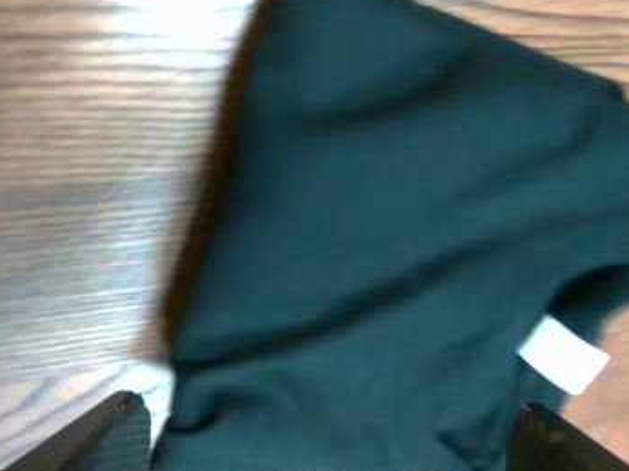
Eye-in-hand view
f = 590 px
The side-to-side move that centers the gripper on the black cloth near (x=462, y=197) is 2 inches to the right.
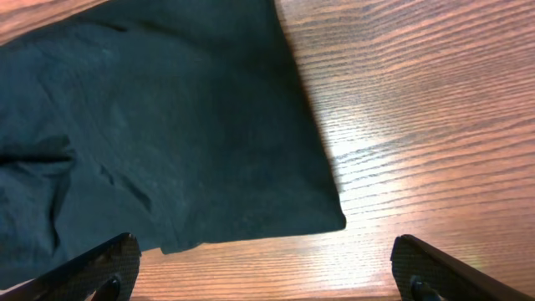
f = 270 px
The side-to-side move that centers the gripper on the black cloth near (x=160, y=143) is 3 inches to the left.
